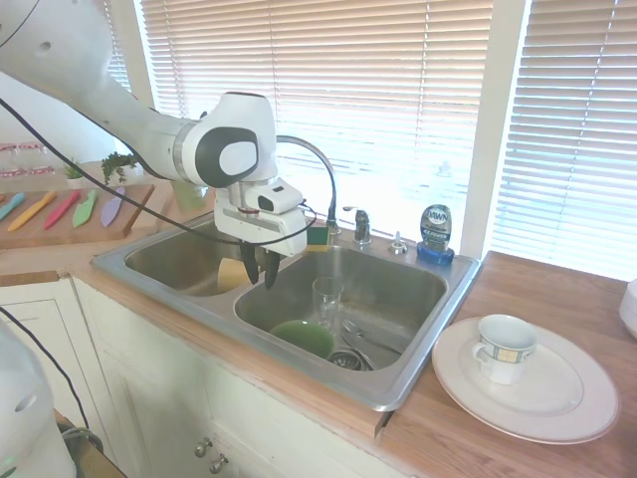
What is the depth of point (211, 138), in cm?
52.2
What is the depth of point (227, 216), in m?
0.719
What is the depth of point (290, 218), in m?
0.629
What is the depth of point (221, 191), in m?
0.727
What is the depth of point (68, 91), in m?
0.383
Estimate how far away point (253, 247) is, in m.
0.739
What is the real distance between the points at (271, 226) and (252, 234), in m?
0.054
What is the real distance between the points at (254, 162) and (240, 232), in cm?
17.2
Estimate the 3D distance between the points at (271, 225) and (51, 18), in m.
0.391
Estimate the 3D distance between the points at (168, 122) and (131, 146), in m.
0.063
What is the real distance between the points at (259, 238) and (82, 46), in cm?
38.6
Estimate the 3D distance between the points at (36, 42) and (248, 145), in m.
0.269
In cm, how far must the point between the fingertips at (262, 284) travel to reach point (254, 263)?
4.4
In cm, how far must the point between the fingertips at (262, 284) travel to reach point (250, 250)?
7.2
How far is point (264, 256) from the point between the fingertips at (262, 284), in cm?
7.8
